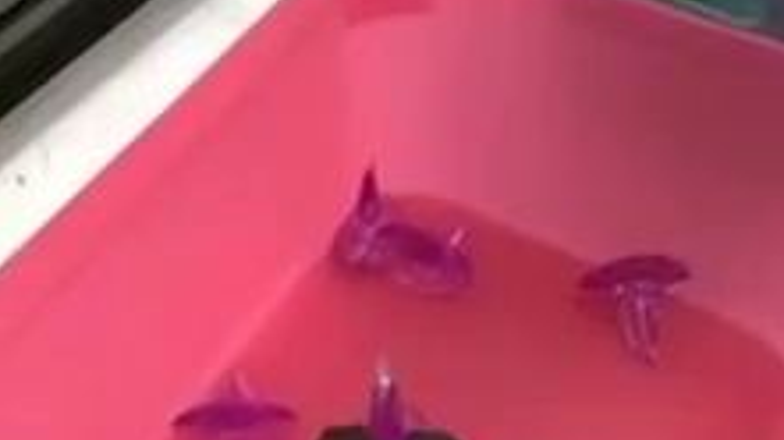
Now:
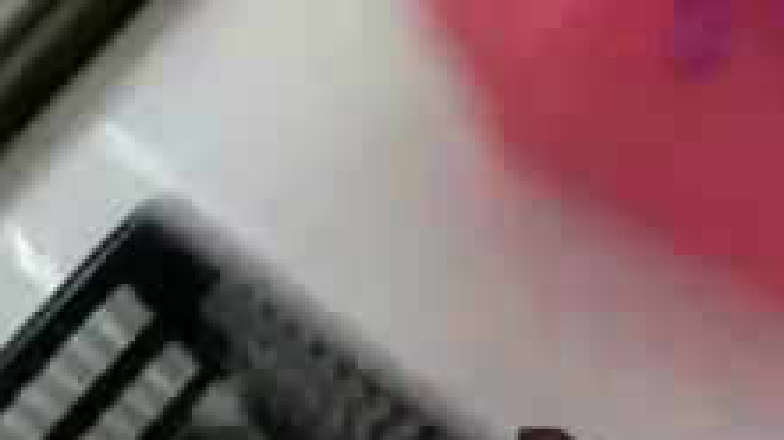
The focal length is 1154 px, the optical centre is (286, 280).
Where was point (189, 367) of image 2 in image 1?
out of view
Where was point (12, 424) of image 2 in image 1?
out of view
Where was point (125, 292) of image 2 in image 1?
out of view
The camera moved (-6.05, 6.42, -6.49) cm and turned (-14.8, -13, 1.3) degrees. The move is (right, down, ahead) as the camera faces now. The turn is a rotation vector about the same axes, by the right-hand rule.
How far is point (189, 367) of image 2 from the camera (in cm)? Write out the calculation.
In image 1: out of view, so can't triangulate
Estimated depth ≈ 26.3 cm
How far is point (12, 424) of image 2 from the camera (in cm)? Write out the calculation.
In image 1: out of view, so can't triangulate
Estimated depth ≈ 23.7 cm
